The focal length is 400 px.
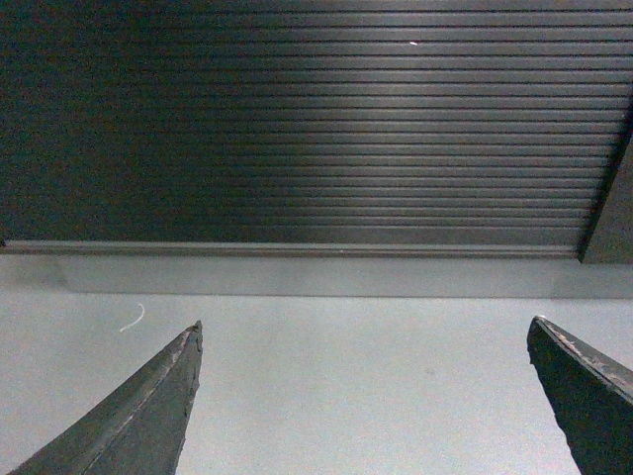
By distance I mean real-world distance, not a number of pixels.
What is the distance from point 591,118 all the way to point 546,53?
0.156 metres

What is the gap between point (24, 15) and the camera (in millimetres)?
671

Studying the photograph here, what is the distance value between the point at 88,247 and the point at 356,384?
2.280 ft

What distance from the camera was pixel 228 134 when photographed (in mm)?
766

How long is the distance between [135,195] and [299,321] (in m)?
0.463

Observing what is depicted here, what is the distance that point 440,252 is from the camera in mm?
885

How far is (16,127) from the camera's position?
778 millimetres

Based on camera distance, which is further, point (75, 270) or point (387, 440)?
point (75, 270)

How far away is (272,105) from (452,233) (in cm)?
45.8

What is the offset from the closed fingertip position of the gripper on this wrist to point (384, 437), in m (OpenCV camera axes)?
(0.096, 0.315, 0.593)

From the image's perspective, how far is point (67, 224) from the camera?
0.888m

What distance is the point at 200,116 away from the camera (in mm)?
752

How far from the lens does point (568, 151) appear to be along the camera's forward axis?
0.770 metres

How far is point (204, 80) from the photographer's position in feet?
2.365

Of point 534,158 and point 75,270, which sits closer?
point 534,158

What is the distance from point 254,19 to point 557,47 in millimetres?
521

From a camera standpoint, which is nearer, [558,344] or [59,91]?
[558,344]

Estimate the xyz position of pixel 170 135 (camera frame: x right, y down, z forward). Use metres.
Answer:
(-0.302, -0.217, 0.775)

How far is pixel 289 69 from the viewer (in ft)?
2.319

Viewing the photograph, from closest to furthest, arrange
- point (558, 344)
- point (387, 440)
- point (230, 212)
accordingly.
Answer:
1. point (558, 344)
2. point (387, 440)
3. point (230, 212)

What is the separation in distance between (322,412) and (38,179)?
2.497ft

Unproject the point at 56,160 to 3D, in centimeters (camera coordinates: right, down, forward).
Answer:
(-54.9, -17.5, 80.9)

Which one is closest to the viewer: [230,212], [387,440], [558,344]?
[558,344]

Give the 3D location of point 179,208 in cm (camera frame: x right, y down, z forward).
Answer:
(-31.1, -8.1, 85.0)

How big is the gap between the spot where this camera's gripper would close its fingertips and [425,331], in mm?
877

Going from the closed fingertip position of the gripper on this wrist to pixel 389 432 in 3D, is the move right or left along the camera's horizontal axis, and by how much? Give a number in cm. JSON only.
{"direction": "right", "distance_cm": 10.6}

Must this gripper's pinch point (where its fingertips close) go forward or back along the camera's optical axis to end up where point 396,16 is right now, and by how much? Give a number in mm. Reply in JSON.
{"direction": "forward", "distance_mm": 561}
